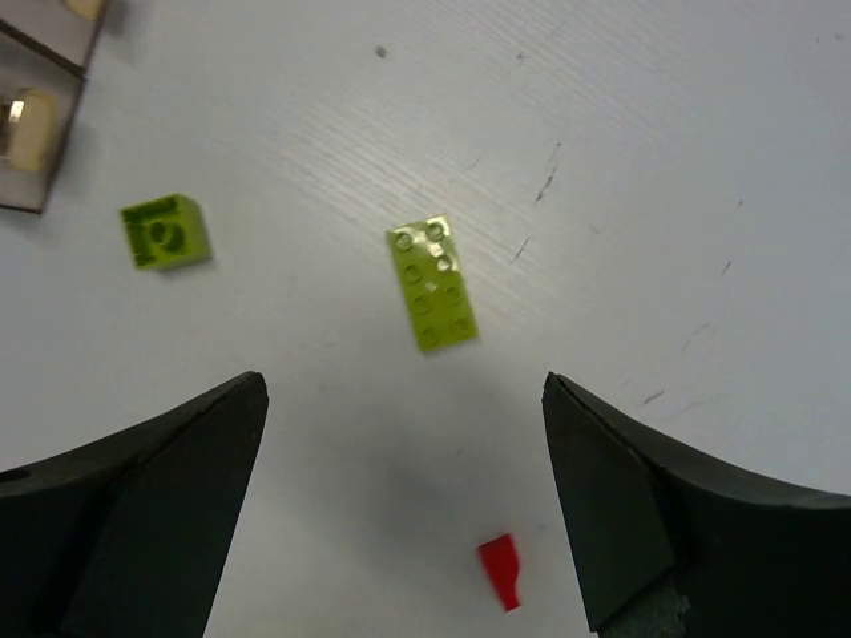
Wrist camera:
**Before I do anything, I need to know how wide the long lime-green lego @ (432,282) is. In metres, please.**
It's about 0.031 metres across.

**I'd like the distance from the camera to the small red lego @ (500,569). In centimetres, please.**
Maybe 27.5 centimetres.

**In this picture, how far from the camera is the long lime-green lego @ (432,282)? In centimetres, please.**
Depth: 26.0 centimetres.

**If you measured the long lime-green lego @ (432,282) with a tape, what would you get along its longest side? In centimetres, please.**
6.4 centimetres.

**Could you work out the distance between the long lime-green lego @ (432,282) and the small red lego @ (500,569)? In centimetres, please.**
Around 15.6 centimetres, point to point.

